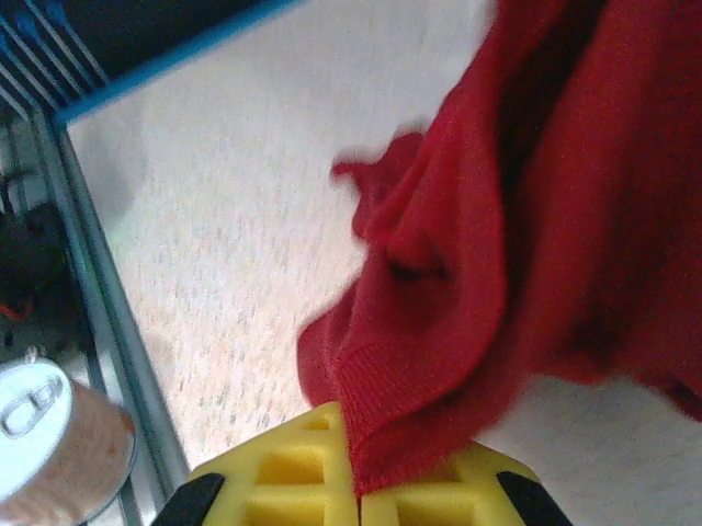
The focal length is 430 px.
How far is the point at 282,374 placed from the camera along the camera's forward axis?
272 mm

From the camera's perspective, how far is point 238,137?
42.8cm

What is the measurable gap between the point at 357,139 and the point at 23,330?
1.022 ft

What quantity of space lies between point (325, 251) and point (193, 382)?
0.128m

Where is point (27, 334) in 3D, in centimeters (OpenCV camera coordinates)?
(-24.8, 5.2, 32.5)

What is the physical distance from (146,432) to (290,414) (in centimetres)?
9.5

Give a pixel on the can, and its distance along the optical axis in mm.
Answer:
(55,433), 209 mm

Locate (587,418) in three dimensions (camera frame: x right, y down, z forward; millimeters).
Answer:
(122, 78, 221)

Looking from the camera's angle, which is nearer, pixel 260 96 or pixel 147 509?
pixel 147 509

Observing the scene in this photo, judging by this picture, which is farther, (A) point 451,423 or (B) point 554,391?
(B) point 554,391

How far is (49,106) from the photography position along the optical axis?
0.555m

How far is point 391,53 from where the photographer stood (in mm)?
459

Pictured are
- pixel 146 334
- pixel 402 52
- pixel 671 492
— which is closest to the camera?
pixel 671 492

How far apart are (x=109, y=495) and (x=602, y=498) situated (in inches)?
10.32

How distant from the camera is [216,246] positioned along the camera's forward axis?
348 mm

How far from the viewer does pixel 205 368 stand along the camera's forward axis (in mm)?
285

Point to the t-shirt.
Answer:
(461, 274)

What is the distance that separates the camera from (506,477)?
61 millimetres

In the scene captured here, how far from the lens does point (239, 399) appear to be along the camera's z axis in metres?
0.268
